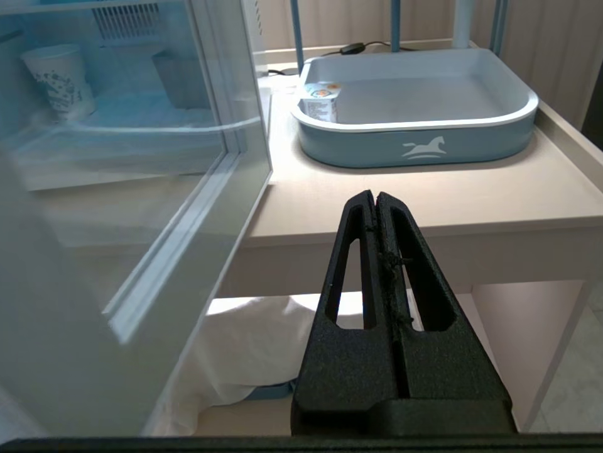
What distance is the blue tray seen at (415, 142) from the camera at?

About 50.4 cm.

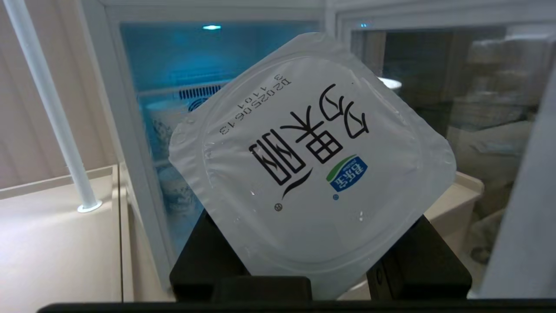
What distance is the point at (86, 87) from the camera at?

About 82.2 cm.

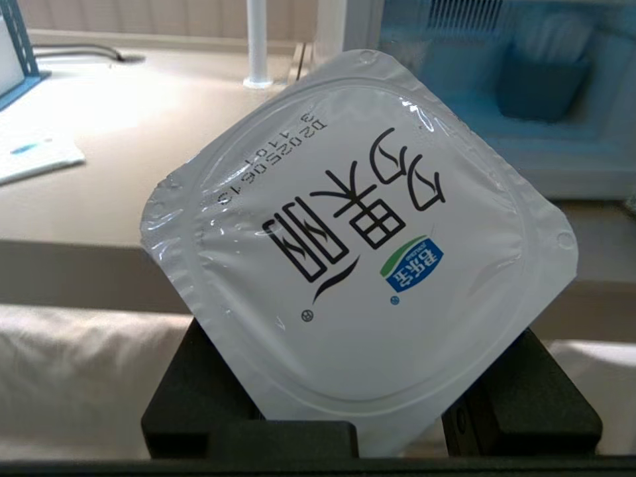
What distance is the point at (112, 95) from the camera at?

About 70.6 cm.

